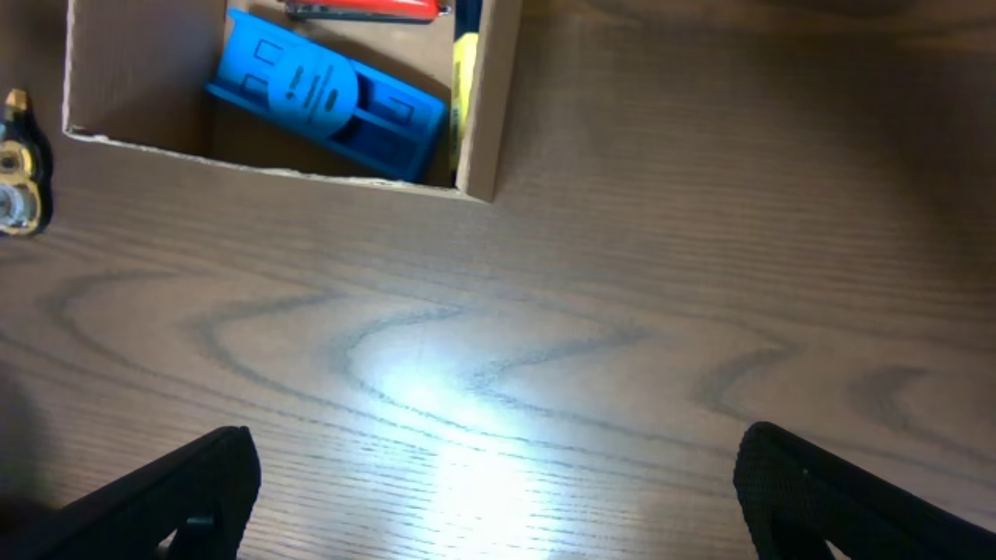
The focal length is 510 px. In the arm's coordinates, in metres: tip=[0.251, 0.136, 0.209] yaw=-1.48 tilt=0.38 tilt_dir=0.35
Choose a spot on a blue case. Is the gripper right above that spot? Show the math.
Blue case: pixel (333, 100)
Where the gripper would land: (531, 312)
Error right in the image: about -0.112 m
Error up in the image: about 0.124 m
Image right, in the arm's axes = (cos(yaw), sin(yaw)) = (cos(-1.48), sin(-1.48)) = (0.091, -0.996)
Image up, in the arm's axes = (-sin(yaw), cos(yaw)) = (0.996, 0.091)
Move = error right * image right + error up * image up = -0.112 * (0.091, -0.996) + 0.124 * (0.996, 0.091) = (0.113, 0.123) m
Target = tip + move = (0.251, 0.136) + (0.113, 0.123) = (0.364, 0.259) m
Distance to move = sqrt(0.113^2 + 0.123^2) = 0.167 m
Lined up (within 0.02 m)? 0.167 >= 0.02, so no
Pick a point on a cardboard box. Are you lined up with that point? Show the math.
Cardboard box: pixel (147, 44)
Where the gripper would land: (531, 312)
Error right in the image: about -0.200 m
Error up in the image: about 0.146 m
Image right, in the arm's axes = (cos(yaw), sin(yaw)) = (cos(-1.48), sin(-1.48)) = (0.091, -0.996)
Image up, in the arm's axes = (-sin(yaw), cos(yaw)) = (0.996, 0.091)
Move = error right * image right + error up * image up = -0.200 * (0.091, -0.996) + 0.146 * (0.996, 0.091) = (0.127, 0.212) m
Target = tip + move = (0.251, 0.136) + (0.127, 0.212) = (0.378, 0.348) m
Distance to move = sqrt(0.127^2 + 0.212^2) = 0.247 m
Lined up (within 0.02 m)? 0.247 >= 0.02, so no
